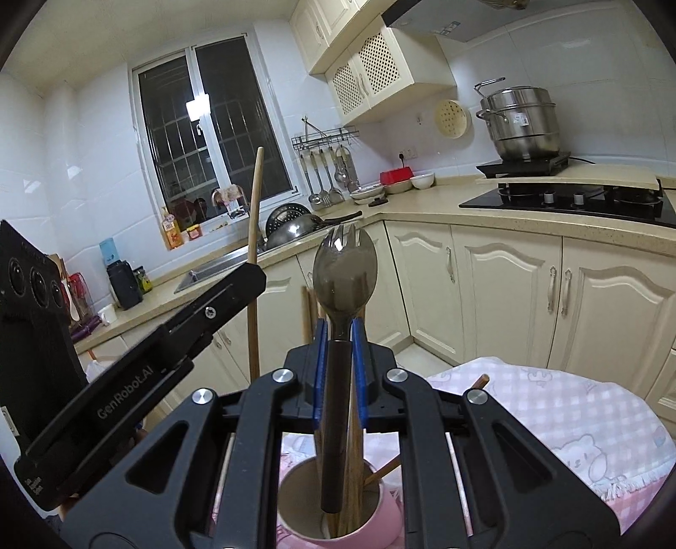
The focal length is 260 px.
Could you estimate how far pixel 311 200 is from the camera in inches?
62.90

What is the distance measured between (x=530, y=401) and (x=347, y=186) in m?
1.612

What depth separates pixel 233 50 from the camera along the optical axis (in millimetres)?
1270

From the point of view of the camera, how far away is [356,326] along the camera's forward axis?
0.114m

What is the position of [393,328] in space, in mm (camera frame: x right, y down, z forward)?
(278, 360, 1328)

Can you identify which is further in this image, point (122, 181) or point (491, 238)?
point (122, 181)

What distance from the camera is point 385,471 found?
0.121 meters

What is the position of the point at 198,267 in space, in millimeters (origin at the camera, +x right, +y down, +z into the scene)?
(-809, 40, 1333)

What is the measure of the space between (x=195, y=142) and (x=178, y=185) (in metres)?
0.289

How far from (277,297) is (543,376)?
95.0 centimetres

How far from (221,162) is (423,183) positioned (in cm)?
125.4

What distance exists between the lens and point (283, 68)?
1.379 m

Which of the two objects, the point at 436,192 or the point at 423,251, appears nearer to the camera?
the point at 423,251

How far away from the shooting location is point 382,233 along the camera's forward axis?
1186mm

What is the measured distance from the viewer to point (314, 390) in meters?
0.076

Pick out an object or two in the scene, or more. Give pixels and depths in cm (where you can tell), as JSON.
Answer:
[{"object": "spork", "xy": [343, 270], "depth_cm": 12.7}, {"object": "checked cloth", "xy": [549, 422]}, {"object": "pink cup", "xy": [386, 519]}]

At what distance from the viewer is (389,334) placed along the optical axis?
52.25 inches

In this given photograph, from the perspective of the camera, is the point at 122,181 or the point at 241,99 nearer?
the point at 122,181
